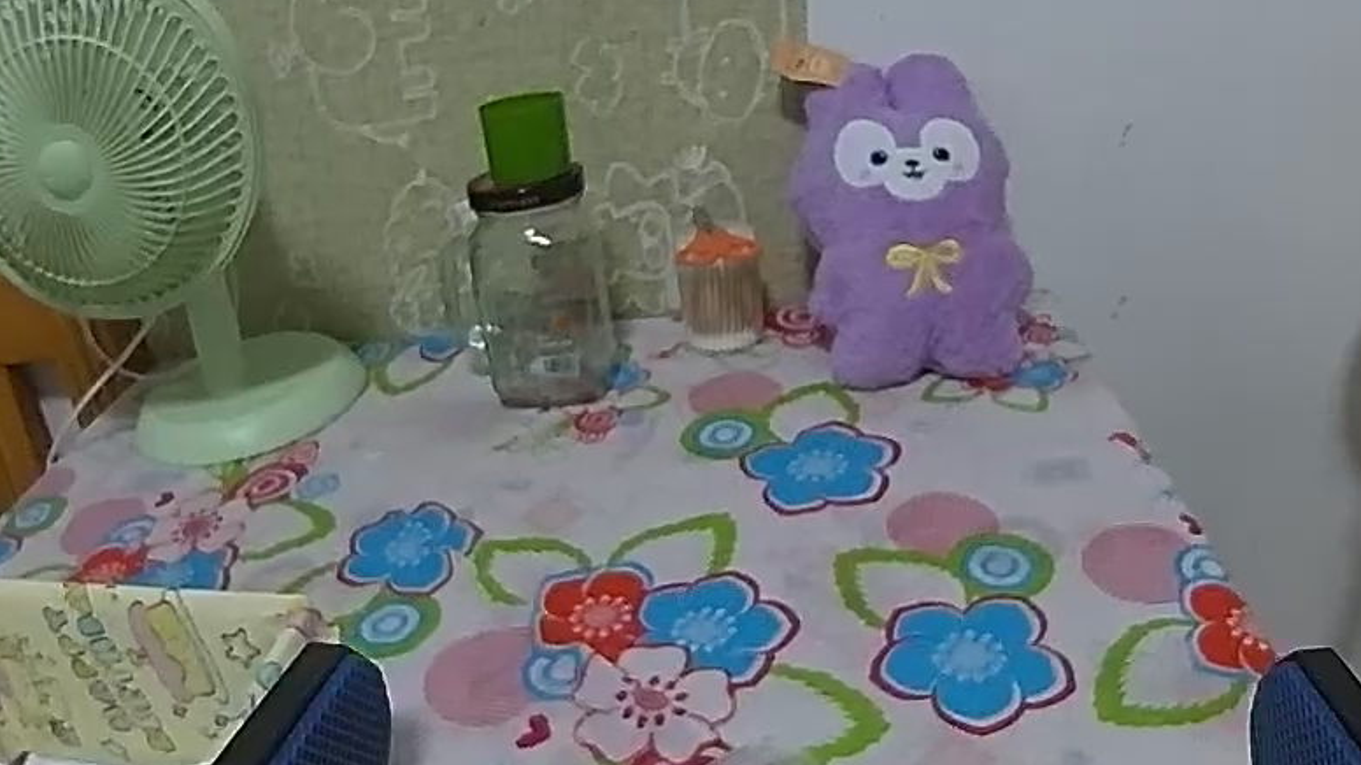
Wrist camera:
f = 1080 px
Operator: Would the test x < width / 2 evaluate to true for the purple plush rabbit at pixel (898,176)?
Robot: no
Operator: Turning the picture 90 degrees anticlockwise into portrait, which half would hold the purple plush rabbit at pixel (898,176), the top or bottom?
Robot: top
